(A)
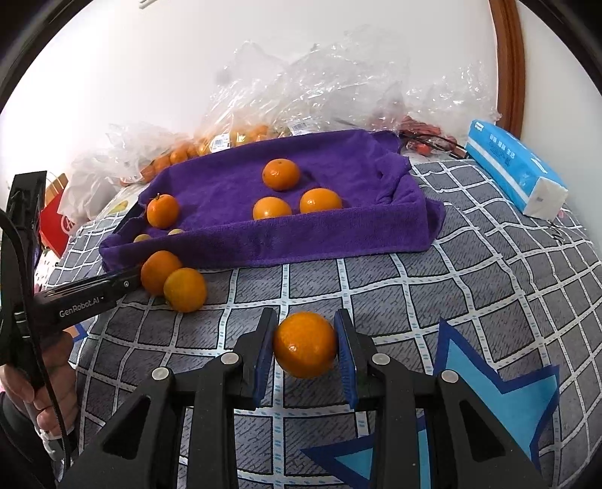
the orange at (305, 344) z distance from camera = 9.3 centimetres
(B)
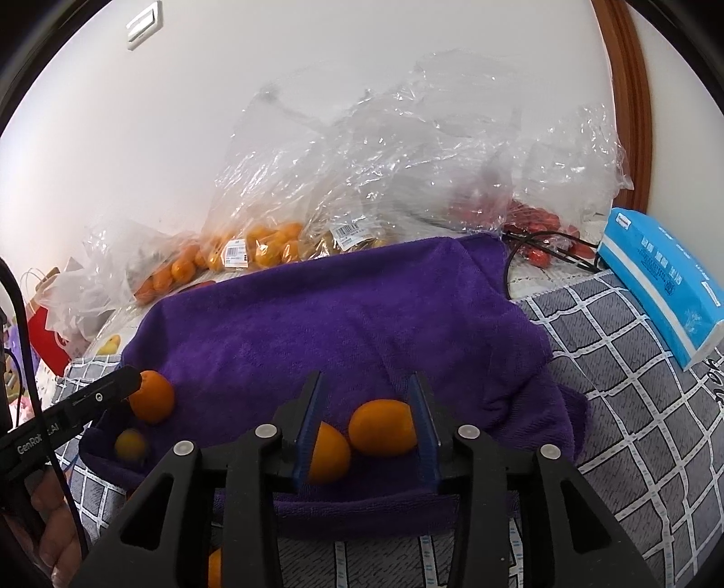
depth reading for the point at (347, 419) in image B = 15.5 centimetres
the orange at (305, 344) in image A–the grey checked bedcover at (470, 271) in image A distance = 13.5 centimetres
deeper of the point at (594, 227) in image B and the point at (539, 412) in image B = The point at (594, 227) in image B
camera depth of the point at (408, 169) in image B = 23.3 centimetres
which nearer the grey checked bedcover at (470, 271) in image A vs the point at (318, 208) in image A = The grey checked bedcover at (470, 271) in image A
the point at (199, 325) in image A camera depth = 15.1 centimetres
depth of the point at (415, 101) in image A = 32.9 centimetres
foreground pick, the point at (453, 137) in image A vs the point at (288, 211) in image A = The point at (288, 211) in image A
